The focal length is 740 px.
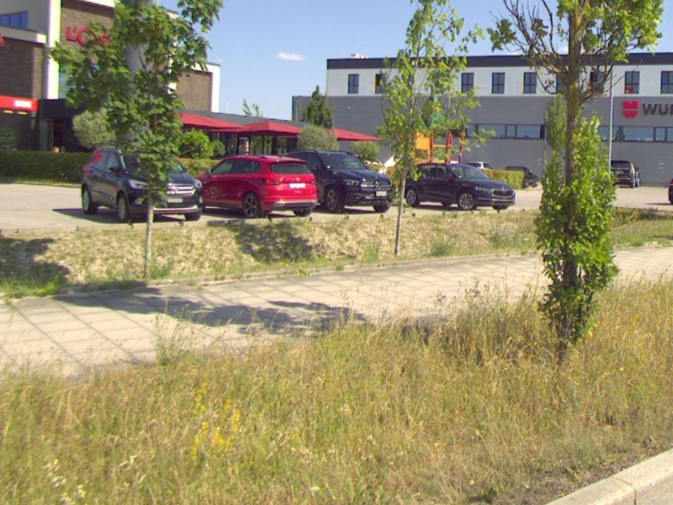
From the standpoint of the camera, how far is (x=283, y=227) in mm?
17790

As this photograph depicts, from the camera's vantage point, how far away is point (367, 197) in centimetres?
2124

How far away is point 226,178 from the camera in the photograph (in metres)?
19.8

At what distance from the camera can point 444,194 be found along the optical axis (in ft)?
76.7

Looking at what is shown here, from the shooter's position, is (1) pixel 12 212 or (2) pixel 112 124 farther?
(1) pixel 12 212

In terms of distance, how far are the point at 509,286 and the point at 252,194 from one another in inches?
495

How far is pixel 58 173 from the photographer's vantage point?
3303cm

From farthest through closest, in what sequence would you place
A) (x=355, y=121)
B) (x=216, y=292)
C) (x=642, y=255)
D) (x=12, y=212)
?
(x=355, y=121)
(x=12, y=212)
(x=642, y=255)
(x=216, y=292)

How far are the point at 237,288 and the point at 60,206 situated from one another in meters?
15.1

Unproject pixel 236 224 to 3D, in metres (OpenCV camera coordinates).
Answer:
(-2.29, -0.64, 17.78)

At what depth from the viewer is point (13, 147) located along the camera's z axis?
3782 cm

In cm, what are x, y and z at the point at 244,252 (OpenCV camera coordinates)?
(-193, -2, 1644)

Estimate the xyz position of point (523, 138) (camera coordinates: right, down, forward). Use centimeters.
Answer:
(1536, -896, 5897)

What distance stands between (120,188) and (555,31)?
14.0m

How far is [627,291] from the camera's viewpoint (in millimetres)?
7368

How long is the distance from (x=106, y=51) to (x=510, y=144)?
50994 millimetres

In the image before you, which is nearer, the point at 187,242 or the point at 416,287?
the point at 416,287

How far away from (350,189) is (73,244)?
26.1ft

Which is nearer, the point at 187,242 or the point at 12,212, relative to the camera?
the point at 187,242

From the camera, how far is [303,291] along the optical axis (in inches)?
319

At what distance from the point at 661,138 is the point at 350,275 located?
5188 cm

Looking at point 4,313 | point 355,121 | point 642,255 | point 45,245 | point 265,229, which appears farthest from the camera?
point 355,121

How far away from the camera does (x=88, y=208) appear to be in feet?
64.5
